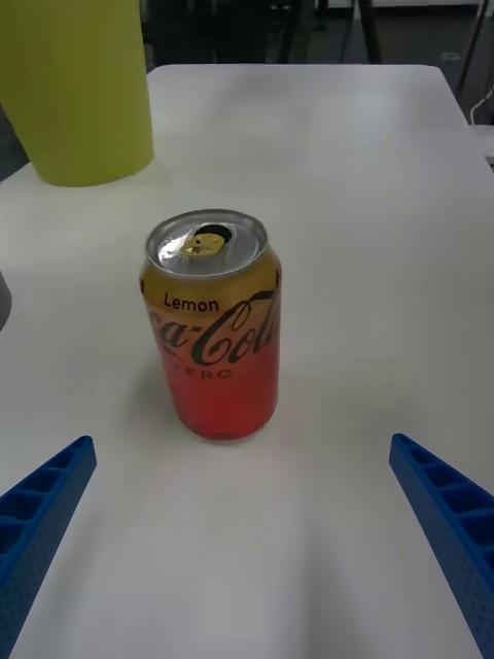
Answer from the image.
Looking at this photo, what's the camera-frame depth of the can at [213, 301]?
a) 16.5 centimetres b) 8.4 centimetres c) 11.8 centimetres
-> a) 16.5 centimetres
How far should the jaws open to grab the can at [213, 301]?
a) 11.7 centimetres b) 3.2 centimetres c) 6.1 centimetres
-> c) 6.1 centimetres
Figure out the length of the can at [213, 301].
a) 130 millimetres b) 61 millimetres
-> a) 130 millimetres
